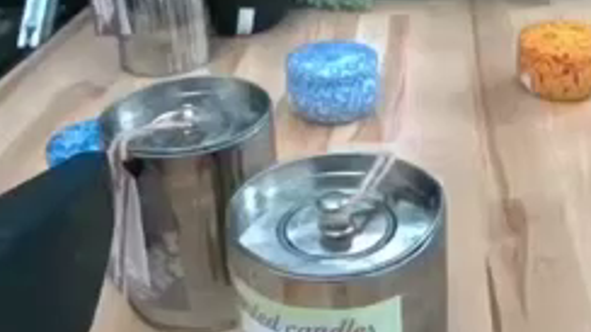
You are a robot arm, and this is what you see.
How far should the jaws open to grab the blue patterned holder located at (333, 66)? Round it.
=> around 6 centimetres
